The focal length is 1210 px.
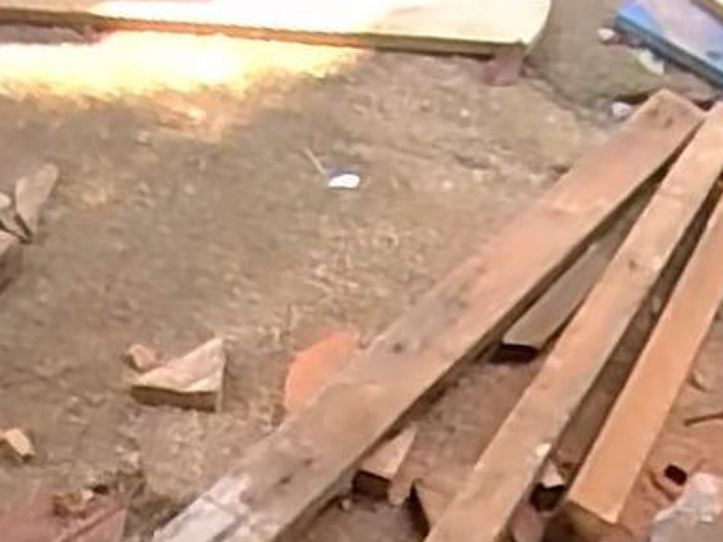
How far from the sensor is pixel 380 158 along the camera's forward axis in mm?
1230

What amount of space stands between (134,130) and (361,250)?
0.269m

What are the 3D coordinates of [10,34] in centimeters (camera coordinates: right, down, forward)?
(-38.5, -25.9, 133.1)

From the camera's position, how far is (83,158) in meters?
1.181

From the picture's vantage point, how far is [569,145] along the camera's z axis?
4.180 ft

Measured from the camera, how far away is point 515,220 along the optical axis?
44.80 inches

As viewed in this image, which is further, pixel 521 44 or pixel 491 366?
pixel 521 44

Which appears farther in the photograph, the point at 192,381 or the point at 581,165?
the point at 581,165

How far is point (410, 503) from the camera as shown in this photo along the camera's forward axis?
2.977 feet

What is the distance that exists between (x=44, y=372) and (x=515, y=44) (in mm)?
685

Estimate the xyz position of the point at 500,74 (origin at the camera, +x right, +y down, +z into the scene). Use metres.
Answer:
(0.155, -0.220, 1.375)

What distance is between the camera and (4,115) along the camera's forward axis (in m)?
1.212

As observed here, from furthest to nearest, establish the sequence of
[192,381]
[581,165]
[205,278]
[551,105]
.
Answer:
[551,105], [581,165], [205,278], [192,381]

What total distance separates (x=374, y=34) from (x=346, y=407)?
591 millimetres

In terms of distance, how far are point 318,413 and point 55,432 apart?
23.0 centimetres

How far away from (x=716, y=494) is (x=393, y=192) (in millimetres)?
467

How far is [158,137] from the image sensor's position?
1.211 metres

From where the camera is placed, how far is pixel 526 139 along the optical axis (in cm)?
127.0

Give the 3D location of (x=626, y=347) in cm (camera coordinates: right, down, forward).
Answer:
(22.3, 6.5, 102.4)

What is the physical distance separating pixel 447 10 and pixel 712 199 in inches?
16.22

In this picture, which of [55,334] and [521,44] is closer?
[55,334]

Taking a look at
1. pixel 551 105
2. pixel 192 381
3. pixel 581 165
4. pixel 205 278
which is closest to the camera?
pixel 192 381

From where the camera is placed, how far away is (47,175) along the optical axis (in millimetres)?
1138
